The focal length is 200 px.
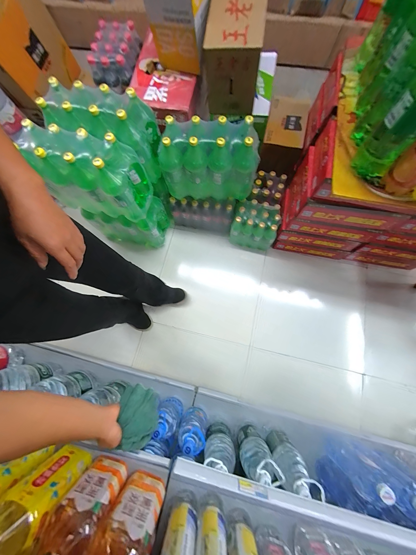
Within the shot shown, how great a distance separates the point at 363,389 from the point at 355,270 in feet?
2.022

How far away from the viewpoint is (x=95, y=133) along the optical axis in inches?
30.05

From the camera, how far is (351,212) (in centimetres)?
76.9

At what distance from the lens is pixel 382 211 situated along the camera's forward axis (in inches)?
28.55

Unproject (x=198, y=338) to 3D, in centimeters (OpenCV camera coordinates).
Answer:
(-5.1, 33.6, 110.0)

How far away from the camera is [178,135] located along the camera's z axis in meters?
0.804

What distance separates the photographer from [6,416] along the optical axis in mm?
298

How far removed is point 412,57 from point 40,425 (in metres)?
1.005

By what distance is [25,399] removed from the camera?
0.329m

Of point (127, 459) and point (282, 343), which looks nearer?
point (127, 459)

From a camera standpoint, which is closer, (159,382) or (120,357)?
(159,382)

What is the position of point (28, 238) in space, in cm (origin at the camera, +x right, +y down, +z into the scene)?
(-27.7, -6.1, 31.1)

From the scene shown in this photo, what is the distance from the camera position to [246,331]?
1113 millimetres

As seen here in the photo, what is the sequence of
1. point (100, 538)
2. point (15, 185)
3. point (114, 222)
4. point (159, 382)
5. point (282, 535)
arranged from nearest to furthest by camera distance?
point (15, 185) < point (100, 538) < point (282, 535) < point (159, 382) < point (114, 222)

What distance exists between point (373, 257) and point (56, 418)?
1.398 metres

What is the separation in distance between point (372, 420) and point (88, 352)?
56.71 inches

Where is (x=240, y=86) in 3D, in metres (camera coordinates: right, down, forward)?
(0.120, -0.694, 0.729)

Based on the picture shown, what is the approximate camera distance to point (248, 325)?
113.1cm

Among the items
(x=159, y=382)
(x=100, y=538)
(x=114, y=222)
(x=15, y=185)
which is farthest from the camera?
(x=114, y=222)

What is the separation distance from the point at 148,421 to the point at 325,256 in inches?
45.74

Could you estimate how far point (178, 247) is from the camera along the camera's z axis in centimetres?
138.0

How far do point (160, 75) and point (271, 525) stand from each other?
149.8 centimetres

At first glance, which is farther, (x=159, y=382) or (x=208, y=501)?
(x=159, y=382)
